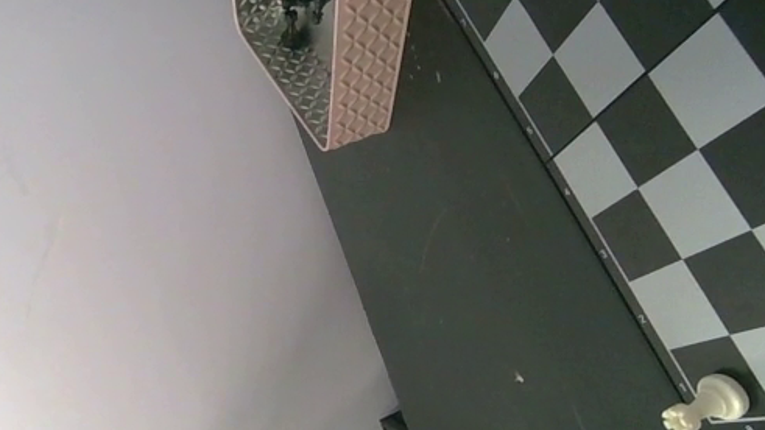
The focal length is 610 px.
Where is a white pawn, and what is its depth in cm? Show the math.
Location: (722, 398)
Endpoints: (663, 418), (744, 389)
Size in the image = √((744 - 663)² + (418 - 389)²) = 86 px
Actual size ≈ 3.0 cm
Depth = focal length × actual size / size in the image = 610 × 3.0 / 86 = 21.3 cm
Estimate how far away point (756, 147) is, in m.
0.188
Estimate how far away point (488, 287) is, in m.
0.395
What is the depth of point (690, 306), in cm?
23.3
